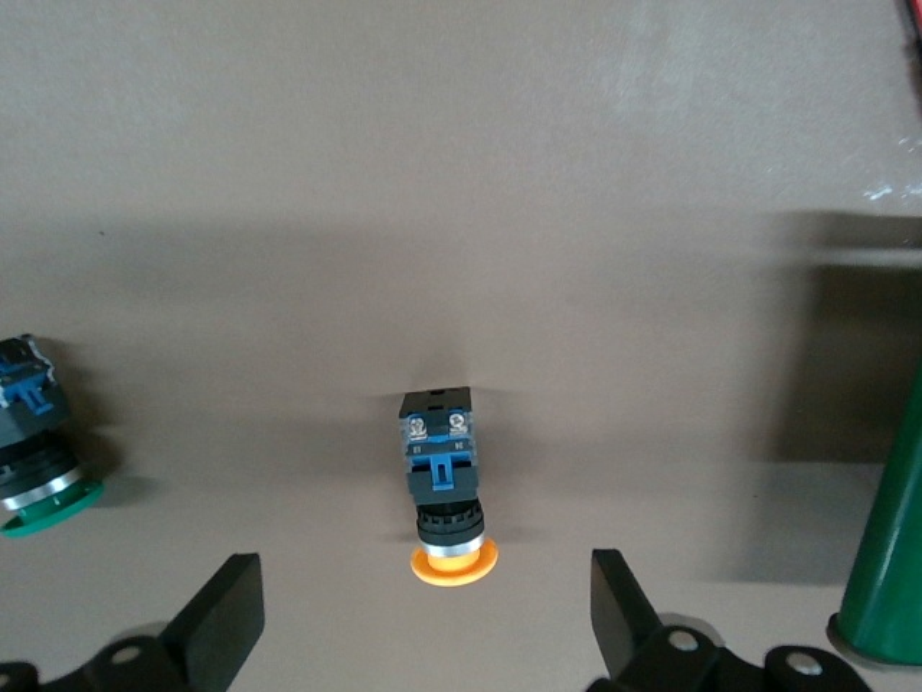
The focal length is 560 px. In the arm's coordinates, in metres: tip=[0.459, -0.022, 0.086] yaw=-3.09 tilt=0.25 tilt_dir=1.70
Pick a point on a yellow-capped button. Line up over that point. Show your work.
Yellow-capped button: pixel (442, 488)
Where the gripper would land: (436, 456)
Offset right in the picture ~ 0.002 m
Offset up in the picture ~ -0.012 m
Picture right, in the arm's axes = (cos(yaw), sin(yaw)) = (cos(-3.09), sin(-3.09)) = (-0.999, -0.052)
Picture up, in the arm's axes = (-sin(yaw), cos(yaw)) = (0.052, -0.999)
Move = offset right * picture right + offset up * picture up = 0.002 * (-0.999, -0.052) + (-0.012) * (0.052, -0.999) = (-0.003, 0.012) m
Target = tip + move = (0.459, -0.022) + (-0.003, 0.012) = (0.456, -0.010) m
Length of the move = sqrt((-0.003)**2 + 0.012**2) = 0.012 m
Lined up to begin with (within 0.02 m)? 0.012 < 0.02, so yes
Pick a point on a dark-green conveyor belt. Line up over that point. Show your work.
Dark-green conveyor belt: pixel (882, 577)
Where the gripper would land: (436, 456)
Offset right in the picture ~ 0.170 m
Offset up in the picture ~ -0.041 m
Picture right, in the arm's axes = (cos(yaw), sin(yaw)) = (cos(-3.09), sin(-3.09)) = (-0.999, -0.052)
Picture up, in the arm's axes = (-sin(yaw), cos(yaw)) = (0.052, -0.999)
Move = offset right * picture right + offset up * picture up = 0.170 * (-0.999, -0.052) + (-0.041) * (0.052, -0.999) = (-0.172, 0.032) m
Target = tip + move = (0.459, -0.022) + (-0.172, 0.032) = (0.287, 0.010) m
Length of the move = sqrt((-0.172)**2 + 0.032**2) = 0.175 m
Lined up to begin with (within 0.02 m)? 0.175 >= 0.02, so no
